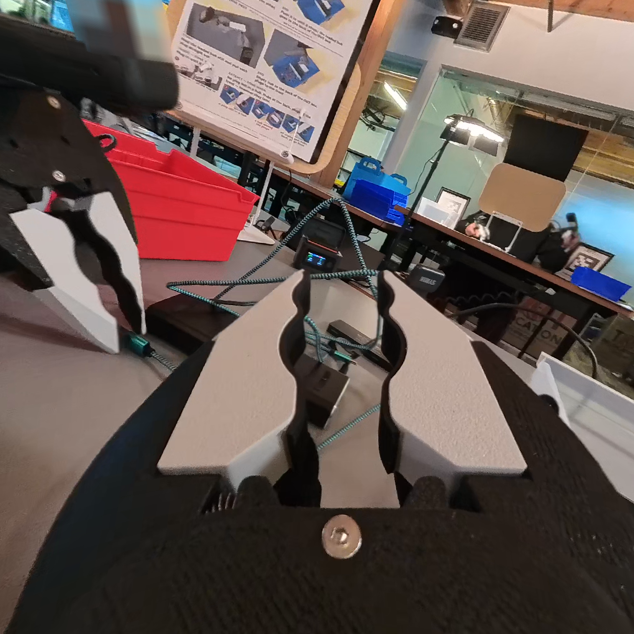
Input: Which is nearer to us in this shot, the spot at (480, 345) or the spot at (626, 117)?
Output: the spot at (480, 345)
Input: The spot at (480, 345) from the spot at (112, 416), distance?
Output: 0.20 m
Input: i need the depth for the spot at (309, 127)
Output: 0.60 m
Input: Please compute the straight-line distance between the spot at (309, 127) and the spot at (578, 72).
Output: 3.89 m
